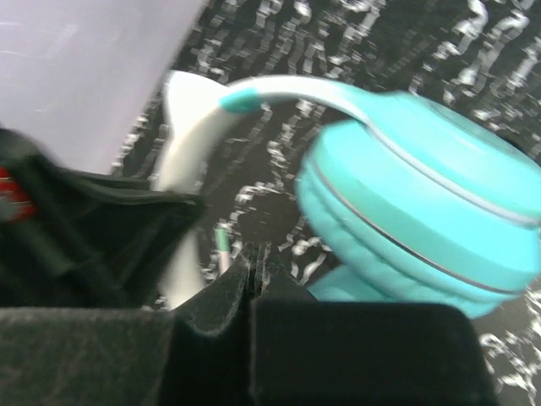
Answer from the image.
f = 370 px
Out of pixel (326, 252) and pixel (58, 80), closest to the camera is pixel (326, 252).
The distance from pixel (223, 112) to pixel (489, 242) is 120 millimetres.
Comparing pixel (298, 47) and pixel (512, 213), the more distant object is pixel (298, 47).
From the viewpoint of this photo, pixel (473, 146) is 113 millimetres away.
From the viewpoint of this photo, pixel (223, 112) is 170 millimetres away.
